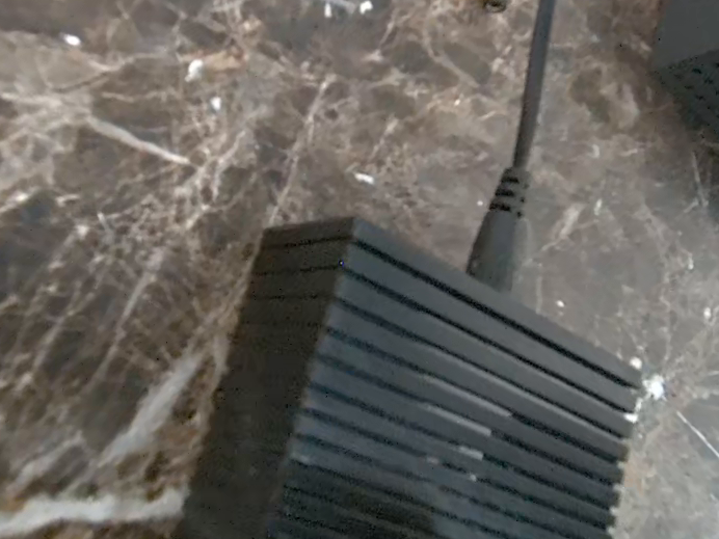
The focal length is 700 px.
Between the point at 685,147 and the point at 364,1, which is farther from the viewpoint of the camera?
the point at 685,147

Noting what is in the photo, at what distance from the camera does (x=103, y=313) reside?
10.4 centimetres

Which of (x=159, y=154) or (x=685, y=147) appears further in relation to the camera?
(x=685, y=147)

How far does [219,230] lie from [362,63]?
0.044m

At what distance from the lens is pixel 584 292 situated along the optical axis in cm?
16.7

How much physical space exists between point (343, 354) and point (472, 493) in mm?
28

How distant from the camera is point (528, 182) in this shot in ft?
0.487

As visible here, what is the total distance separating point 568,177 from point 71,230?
0.113 metres

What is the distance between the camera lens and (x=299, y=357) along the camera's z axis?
0.095m

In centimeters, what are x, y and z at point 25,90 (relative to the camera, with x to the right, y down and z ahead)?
(-5.0, -2.5, 9.8)

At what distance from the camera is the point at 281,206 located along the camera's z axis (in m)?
0.122

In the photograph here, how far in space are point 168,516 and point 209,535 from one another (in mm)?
14

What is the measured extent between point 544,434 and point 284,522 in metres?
0.045

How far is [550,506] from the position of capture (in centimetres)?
11.4

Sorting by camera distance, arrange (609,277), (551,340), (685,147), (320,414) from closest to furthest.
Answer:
1. (320,414)
2. (551,340)
3. (609,277)
4. (685,147)

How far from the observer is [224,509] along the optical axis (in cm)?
9.7

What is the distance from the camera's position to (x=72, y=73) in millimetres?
102

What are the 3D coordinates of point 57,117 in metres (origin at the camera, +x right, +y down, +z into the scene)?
(-0.046, -0.022, 0.101)

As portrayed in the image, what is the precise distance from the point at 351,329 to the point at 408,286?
0.036 feet

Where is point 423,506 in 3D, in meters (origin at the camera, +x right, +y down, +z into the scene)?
(0.008, 0.030, 0.100)

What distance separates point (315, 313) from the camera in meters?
0.096

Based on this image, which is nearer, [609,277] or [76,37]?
[76,37]

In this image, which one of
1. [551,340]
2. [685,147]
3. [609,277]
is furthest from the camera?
[685,147]
